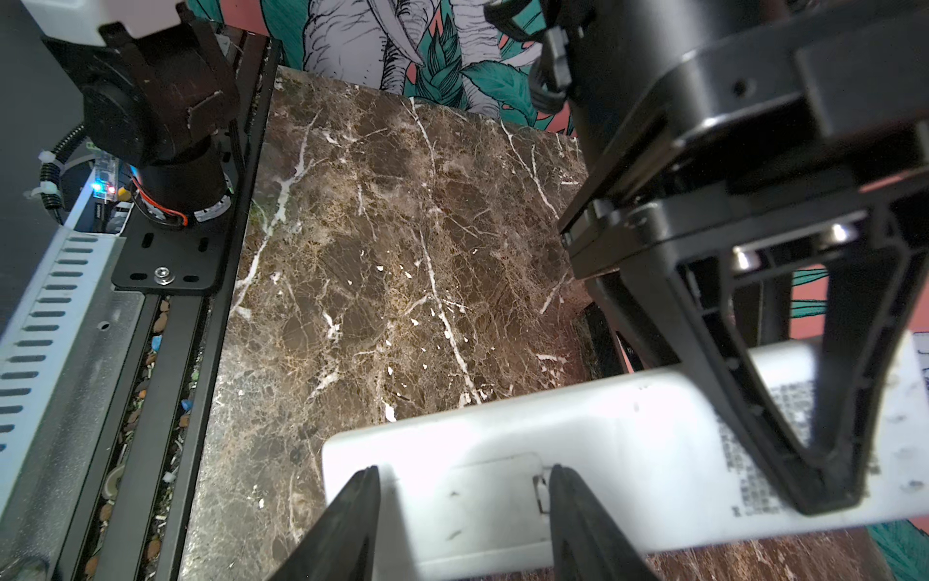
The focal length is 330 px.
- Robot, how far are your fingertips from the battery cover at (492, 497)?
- 1.3 centimeters
